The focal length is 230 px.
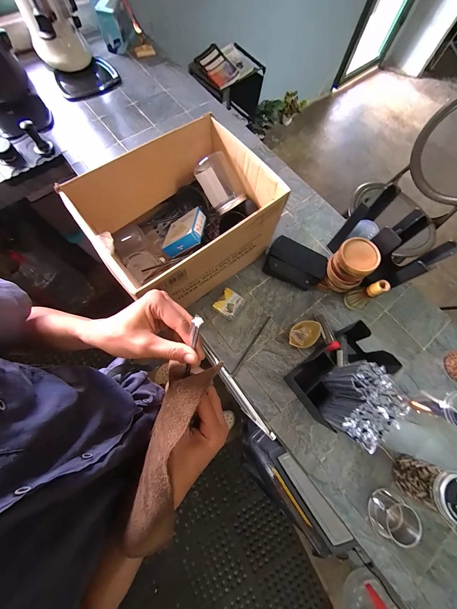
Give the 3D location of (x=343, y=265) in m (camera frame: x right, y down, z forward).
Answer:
(0.295, -0.101, 0.592)

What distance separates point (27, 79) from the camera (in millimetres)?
896

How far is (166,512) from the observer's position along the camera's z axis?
0.907 feet

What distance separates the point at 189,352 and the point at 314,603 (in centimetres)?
191.9

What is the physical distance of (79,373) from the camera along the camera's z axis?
1.348 feet

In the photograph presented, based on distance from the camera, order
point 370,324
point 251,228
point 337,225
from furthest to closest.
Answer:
point 337,225 → point 370,324 → point 251,228

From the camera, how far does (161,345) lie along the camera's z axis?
0.854ft

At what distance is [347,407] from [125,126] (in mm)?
1182

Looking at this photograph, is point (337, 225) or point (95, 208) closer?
point (95, 208)

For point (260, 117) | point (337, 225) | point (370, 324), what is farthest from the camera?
point (260, 117)

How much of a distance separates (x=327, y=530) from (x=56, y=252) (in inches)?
72.70

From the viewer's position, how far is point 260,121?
6.879ft

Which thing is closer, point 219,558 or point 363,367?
point 363,367

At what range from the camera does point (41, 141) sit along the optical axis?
80.0cm

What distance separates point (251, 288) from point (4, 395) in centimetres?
57.0

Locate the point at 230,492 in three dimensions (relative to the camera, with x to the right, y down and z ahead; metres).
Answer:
(0.013, 1.120, 1.369)

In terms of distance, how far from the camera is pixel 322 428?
59.5cm

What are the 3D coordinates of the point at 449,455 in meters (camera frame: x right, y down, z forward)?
(0.598, 0.410, 0.623)

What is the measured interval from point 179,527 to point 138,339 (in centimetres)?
163.0

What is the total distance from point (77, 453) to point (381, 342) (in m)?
0.744

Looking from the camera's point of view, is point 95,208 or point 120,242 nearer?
point 95,208

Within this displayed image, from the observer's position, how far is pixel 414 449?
0.664 meters

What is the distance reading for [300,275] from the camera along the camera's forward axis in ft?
2.222
